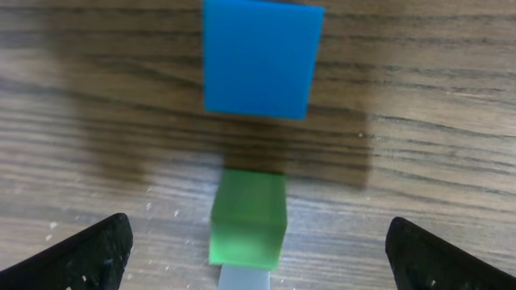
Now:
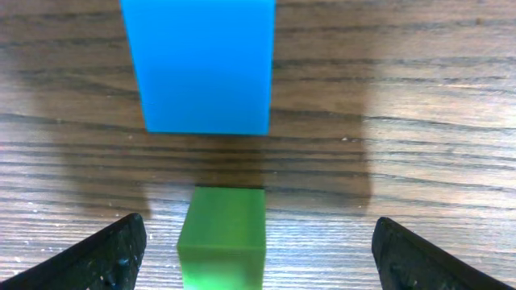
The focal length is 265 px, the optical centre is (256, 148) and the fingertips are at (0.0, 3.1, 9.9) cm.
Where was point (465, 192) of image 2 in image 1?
[464, 192]
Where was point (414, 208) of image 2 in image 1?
[417, 203]
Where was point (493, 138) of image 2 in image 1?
[492, 144]
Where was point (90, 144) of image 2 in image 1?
[137, 123]
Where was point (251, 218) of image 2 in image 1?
[274, 198]
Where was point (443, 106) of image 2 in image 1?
[449, 112]
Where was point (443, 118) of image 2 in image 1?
[449, 122]
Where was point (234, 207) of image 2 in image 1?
[259, 188]
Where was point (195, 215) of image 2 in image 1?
[224, 192]
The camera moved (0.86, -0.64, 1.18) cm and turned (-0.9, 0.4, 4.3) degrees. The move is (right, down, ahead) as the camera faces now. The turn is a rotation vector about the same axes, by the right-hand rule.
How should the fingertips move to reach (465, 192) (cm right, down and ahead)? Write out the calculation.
Same point in image 1: (464, 192)
Lens distortion: small
Corrected for the turn = (464, 192) rotated by (0.9, -0.4, -4.3) degrees = (463, 172)
Parallax in y = 172 - 192 = -20 px
Pixels from centre = 172 - 148 = 24 px
Depth = (focal length * move down - pixels from centre * move ahead) / parallax = (265 * (-0.64) - 24 * 1.18) / (-20) = (-169.6 - 28.32) / (-20) = -197.92 / (-20) = 9.9 cm
Right of the camera = (x - centre x) * depth / focal length = (465 - 256) * 9.9 / 265 = 7.8 cm
Down from the camera = (y - centre y) * depth / focal length = (192 - 148) * 9.9 / 265 = 1.6 cm
From the fingertips = (right, down, depth) - fingertips = (7.8, 1.6, 9.9) - (0.0, 3.1, 9.9) = (7.8, -1.5, 0.0) cm
Between the fingers? no
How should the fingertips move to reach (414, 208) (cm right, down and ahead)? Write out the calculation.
Same point in image 1: (417, 203)
Lens distortion: small
Corrected for the turn = (417, 203) rotated by (0.9, -0.4, -4.3) degrees = (418, 186)
Parallax in y = 186 - 208 = -22 px
Pixels from centre = 186 - 148 = 38 px
Depth = (focal length * move down - pixels from centre * move ahead) / parallax = (265 * (-0.64) - 38 * 1.18) / (-22) = (-169.6 - 44.84) / (-22) = -214.44 / (-22) = 9.7 cm
Right of the camera = (x - centre x) * depth / focal length = (414 - 256) * 9.7 / 265 = 5.8 cm
Down from the camera = (y - centre y) * depth / focal length = (208 - 148) * 9.7 / 265 = 2.2 cm
From the fingertips = (right, down, depth) - fingertips = (5.8, 2.2, 9.7) - (0.0, 3.1, 9.9) = (5.8, -0.9, -0.2) cm
Between the fingers? no
